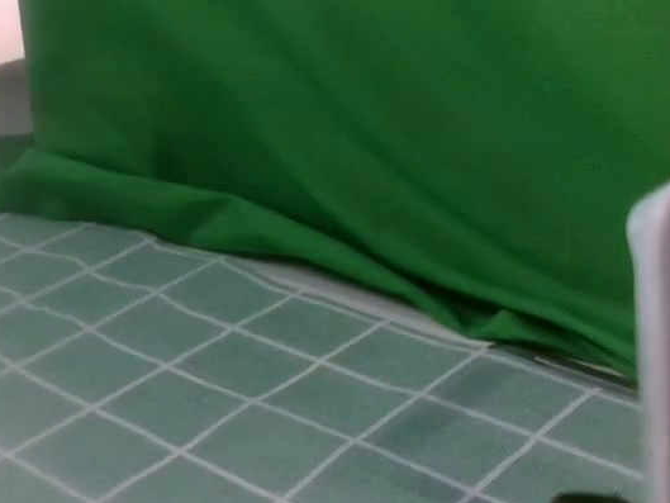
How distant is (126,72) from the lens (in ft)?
1.918

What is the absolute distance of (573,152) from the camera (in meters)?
0.432

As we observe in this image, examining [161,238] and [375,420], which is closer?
[375,420]

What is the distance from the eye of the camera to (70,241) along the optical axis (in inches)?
22.33

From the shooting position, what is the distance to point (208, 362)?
0.457 metres

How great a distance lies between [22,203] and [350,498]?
0.992 ft

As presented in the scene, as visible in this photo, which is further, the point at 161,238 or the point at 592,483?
the point at 161,238

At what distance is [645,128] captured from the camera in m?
0.410

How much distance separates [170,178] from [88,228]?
0.162 ft

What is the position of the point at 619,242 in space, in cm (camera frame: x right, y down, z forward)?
(10.5, -0.3, 43.3)

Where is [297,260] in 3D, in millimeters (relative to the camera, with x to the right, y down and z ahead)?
(-18, 4, 537)

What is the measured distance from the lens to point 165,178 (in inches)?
22.88

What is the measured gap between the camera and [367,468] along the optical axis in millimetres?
390

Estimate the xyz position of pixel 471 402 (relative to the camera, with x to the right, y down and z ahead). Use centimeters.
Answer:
(5.0, 5.5, 42.3)

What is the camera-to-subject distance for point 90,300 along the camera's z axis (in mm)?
509

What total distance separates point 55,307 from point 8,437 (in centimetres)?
10.1

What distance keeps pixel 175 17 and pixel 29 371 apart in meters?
0.191

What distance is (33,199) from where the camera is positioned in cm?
59.7

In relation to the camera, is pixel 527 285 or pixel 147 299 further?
pixel 147 299

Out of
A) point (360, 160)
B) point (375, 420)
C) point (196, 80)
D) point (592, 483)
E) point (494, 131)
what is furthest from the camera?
point (196, 80)

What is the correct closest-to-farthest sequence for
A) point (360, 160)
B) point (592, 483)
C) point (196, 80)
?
1. point (592, 483)
2. point (360, 160)
3. point (196, 80)

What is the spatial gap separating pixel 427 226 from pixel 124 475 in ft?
0.567

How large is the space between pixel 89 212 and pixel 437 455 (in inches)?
10.33
